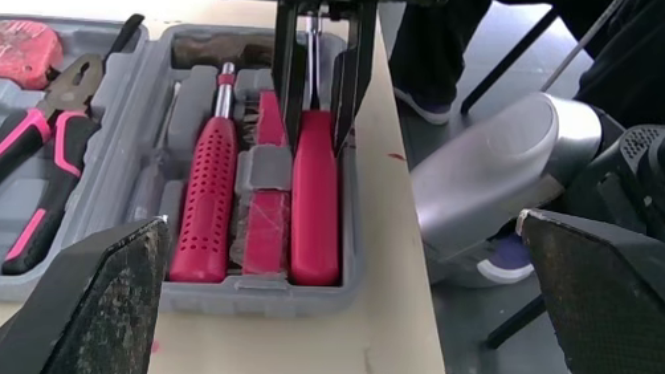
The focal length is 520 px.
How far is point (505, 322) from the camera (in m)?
0.92
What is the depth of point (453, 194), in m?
0.44
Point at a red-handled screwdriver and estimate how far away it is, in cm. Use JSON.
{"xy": [200, 255], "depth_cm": 21.5}
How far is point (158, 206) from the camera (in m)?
0.24
